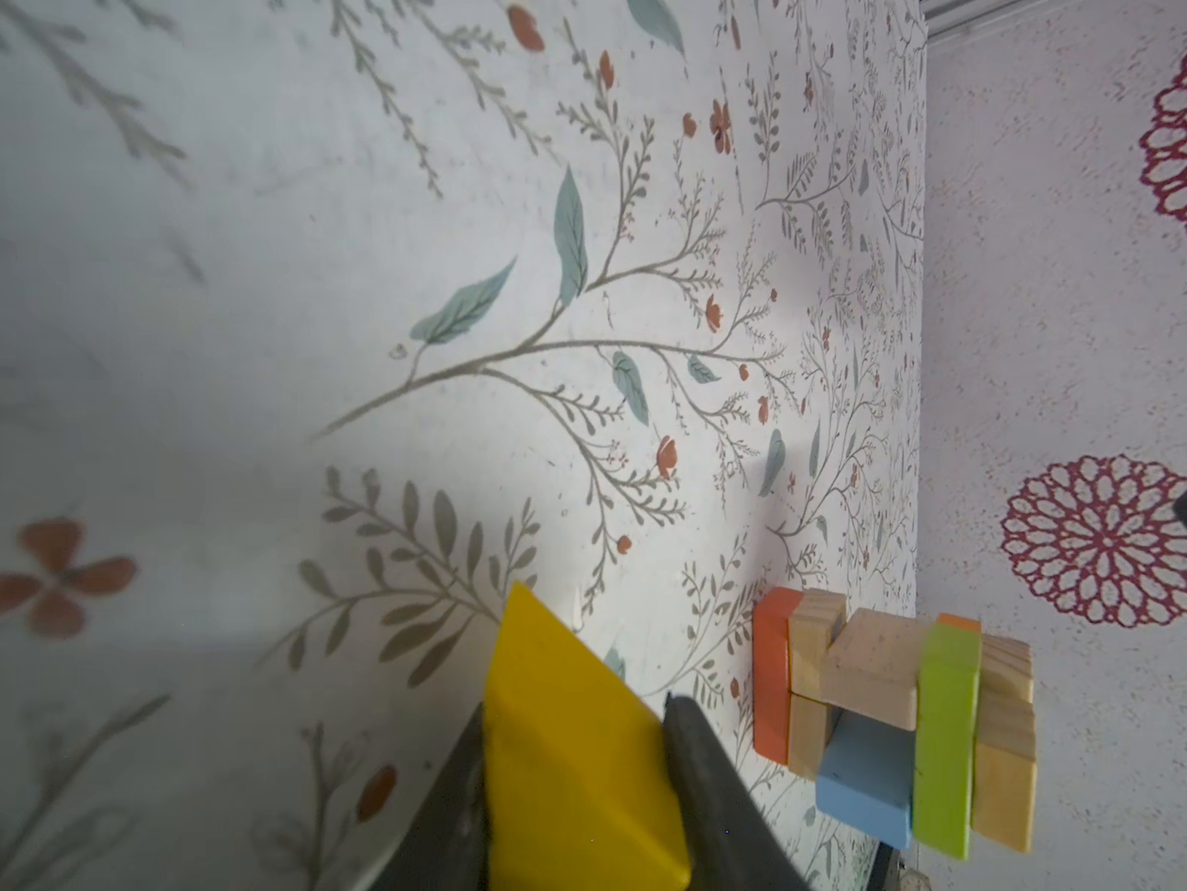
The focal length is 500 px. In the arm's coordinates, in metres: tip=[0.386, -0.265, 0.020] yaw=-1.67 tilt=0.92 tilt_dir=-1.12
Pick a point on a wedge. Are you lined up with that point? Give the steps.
Wedge: at (576, 756)
Spot straight below the gripper: (512, 690)
Offset right in the picture ≈ -0.019 m, after correcting for the viewing angle (in raw pixels, the point is right of the landing spot)
Offset up in the picture ≈ 0.011 m, after correcting for the viewing angle (in raw pixels, the point is below the landing spot)
Picture right, in the arm's axes = (cos(yaw), sin(yaw)) = (cos(-1.67), sin(-1.67)) = (-0.099, -0.995)
Picture up, in the arm's axes = (-sin(yaw), cos(yaw)) = (0.995, -0.099)
Move = offset right · picture right + offset up · picture up = -0.019 · (-0.099, -0.995) + 0.011 · (0.995, -0.099) = (0.013, 0.018) m
Goal = tip + move = (0.386, -0.265) + (0.013, 0.018) = (0.399, -0.247) m
Distance to move = √(0.013² + 0.018²) = 0.022 m
Lined up (within 0.02 m)? 0.022 ≥ 0.02, so no
